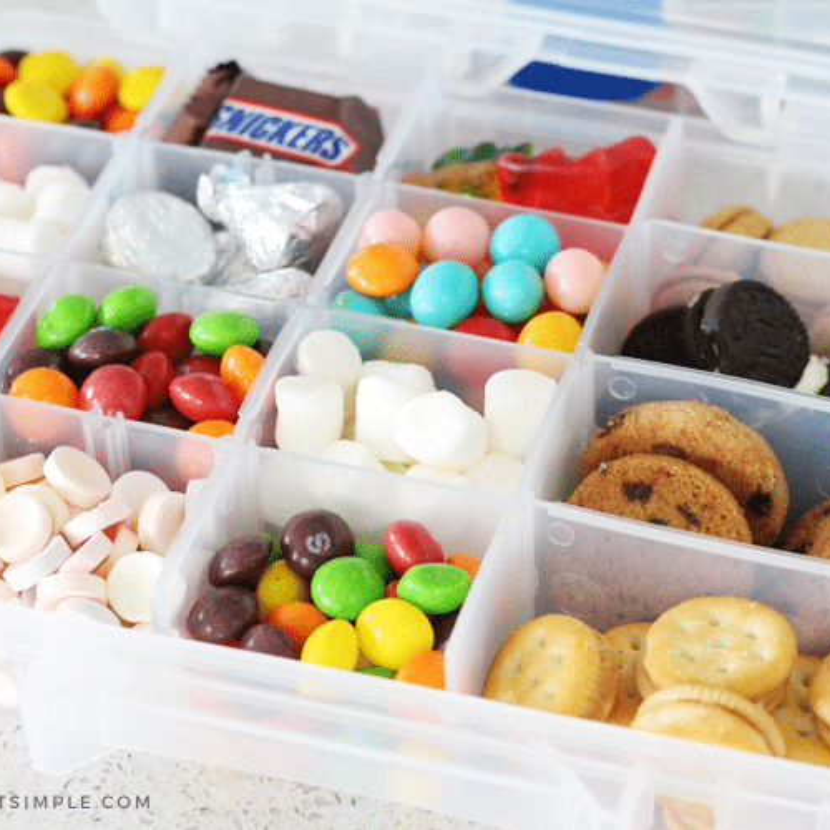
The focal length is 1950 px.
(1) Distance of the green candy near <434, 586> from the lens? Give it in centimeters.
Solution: 34.7 cm
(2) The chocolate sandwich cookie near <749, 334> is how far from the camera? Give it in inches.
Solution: 15.4 in
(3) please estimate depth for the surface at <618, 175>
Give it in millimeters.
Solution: 444 mm
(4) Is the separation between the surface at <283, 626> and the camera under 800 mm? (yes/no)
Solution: Yes
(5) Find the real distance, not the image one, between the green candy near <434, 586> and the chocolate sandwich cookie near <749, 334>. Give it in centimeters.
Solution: 9.0 cm
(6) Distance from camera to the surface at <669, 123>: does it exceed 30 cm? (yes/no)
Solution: Yes
